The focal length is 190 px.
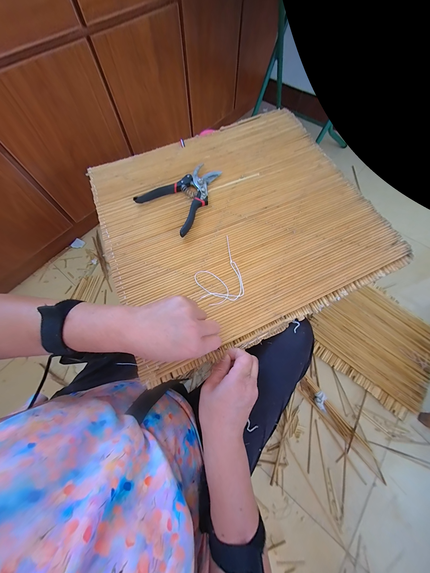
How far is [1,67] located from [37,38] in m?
0.131

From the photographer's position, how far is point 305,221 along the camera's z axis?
400 mm

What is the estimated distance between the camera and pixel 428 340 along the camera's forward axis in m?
0.726

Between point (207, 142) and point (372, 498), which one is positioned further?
point (372, 498)

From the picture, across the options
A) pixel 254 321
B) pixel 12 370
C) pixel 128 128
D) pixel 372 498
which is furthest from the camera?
pixel 128 128

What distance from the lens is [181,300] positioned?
246mm

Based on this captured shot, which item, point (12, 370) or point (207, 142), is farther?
point (12, 370)

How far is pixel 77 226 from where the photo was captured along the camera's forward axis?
824 millimetres

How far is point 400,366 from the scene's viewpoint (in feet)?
2.235

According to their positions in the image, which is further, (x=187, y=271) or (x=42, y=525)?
(x=187, y=271)

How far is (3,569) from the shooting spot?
0.124 metres

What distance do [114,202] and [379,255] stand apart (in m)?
0.540

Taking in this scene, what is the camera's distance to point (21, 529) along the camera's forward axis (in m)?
0.143

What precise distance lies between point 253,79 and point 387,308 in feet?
4.774

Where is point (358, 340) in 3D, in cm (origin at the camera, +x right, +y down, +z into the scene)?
(52.9, 19.9, 71.8)

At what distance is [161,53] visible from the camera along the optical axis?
73.0cm

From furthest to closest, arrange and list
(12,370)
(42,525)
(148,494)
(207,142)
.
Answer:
(12,370) > (207,142) > (148,494) > (42,525)

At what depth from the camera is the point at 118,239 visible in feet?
1.273

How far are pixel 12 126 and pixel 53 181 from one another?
6.90 inches

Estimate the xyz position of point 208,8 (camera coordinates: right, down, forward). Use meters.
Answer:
(-0.025, -1.071, 0.750)

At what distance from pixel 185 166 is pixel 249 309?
1.228 ft

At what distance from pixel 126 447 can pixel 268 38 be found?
68.41 inches

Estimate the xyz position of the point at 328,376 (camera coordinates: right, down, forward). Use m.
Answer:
(0.412, 0.327, 0.708)
